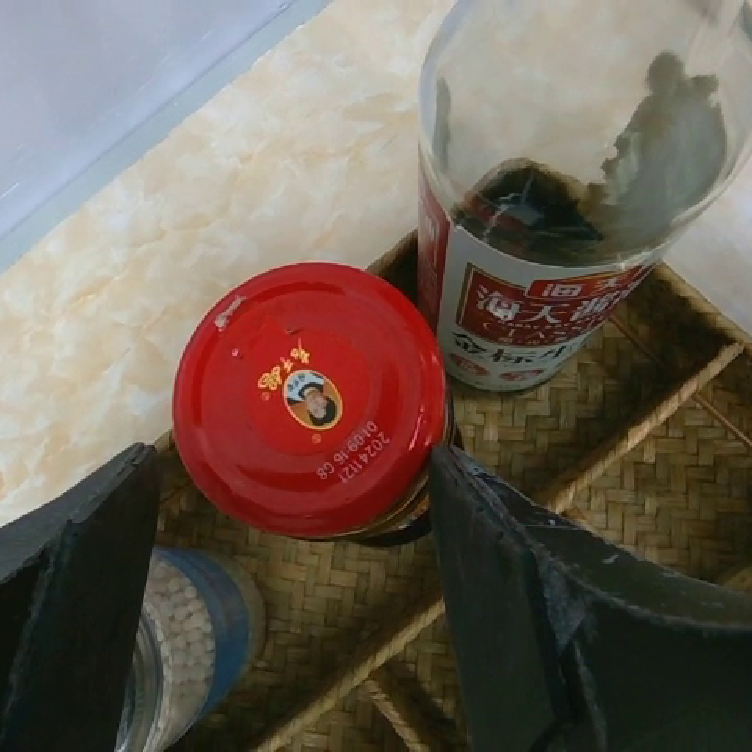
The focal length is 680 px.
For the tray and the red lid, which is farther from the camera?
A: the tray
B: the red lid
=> A
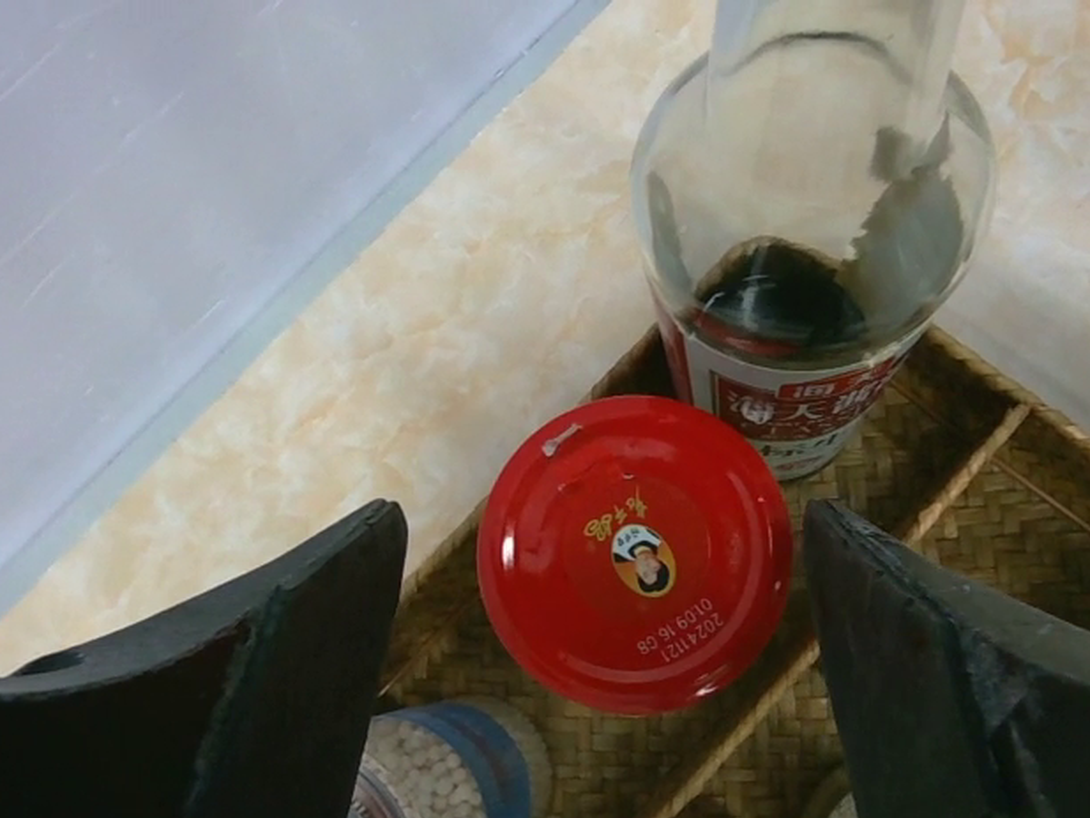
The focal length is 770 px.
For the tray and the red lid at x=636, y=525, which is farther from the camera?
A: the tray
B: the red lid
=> A
